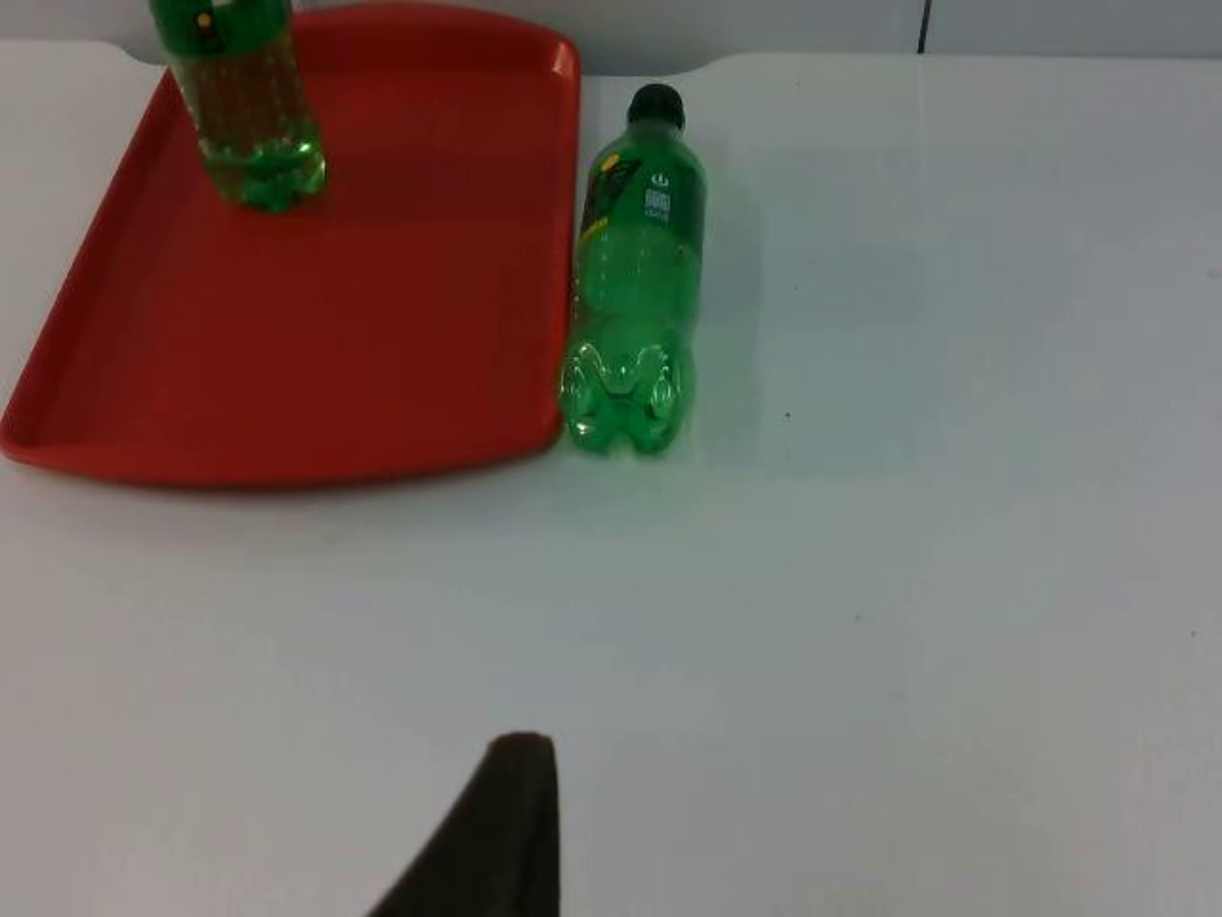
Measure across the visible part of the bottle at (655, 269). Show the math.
True size: about 5.6 cm
Opposite edges: (577, 264), (699, 272)
Size in the image = sqrt((699 - 577)^2 + (272 - 264)^2) = 122 px
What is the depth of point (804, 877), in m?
0.391
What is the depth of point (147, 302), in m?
0.599
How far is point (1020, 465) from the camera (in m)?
0.501
